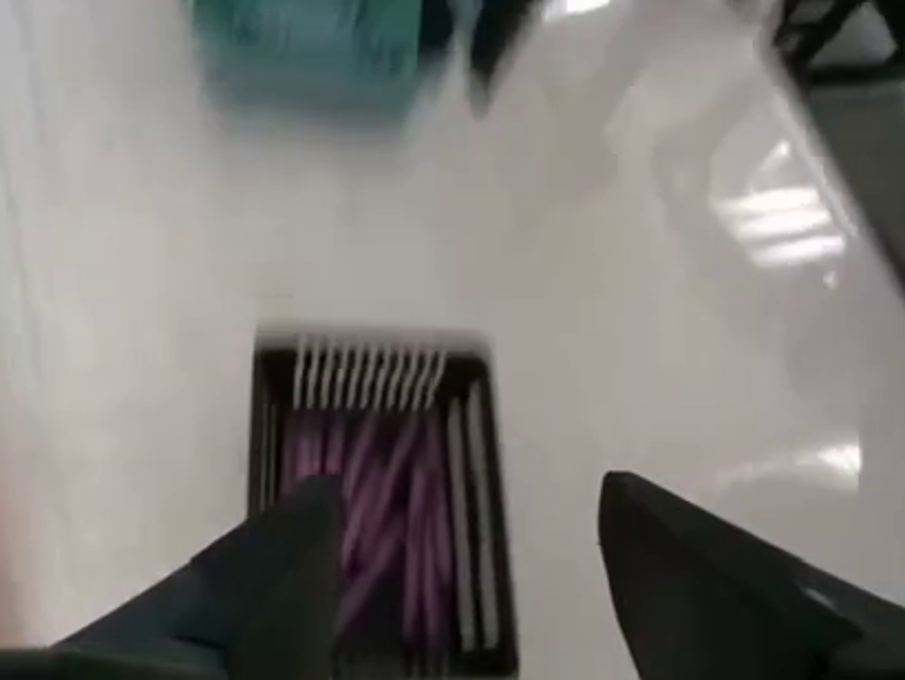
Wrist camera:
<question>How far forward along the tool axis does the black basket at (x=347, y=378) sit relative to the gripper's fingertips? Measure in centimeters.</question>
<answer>24.3 cm</answer>
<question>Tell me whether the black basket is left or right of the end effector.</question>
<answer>Left</answer>
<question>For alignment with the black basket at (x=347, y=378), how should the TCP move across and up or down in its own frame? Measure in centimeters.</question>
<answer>Left by 4.1 cm and down by 6.5 cm</answer>
